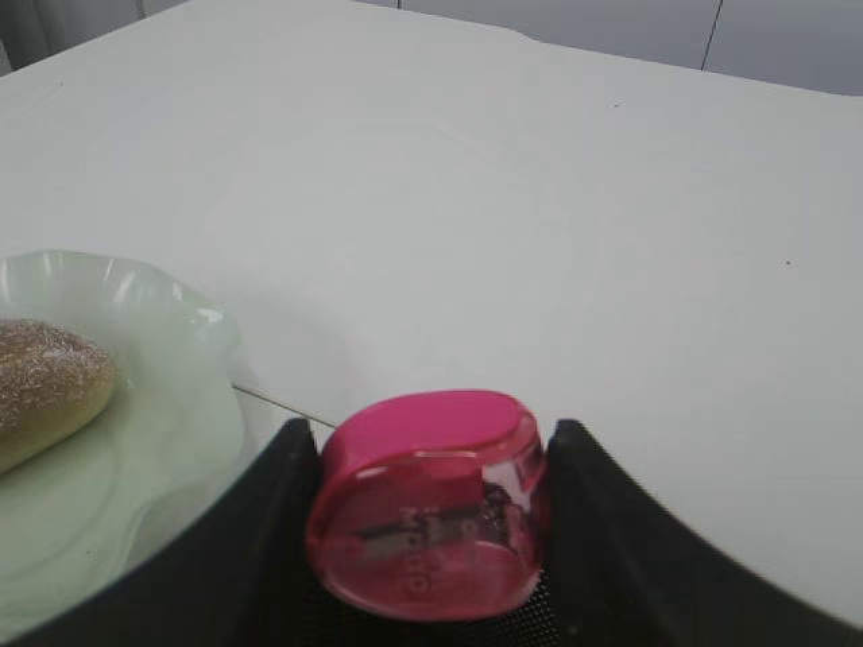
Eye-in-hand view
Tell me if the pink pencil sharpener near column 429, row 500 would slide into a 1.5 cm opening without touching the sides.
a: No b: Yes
a
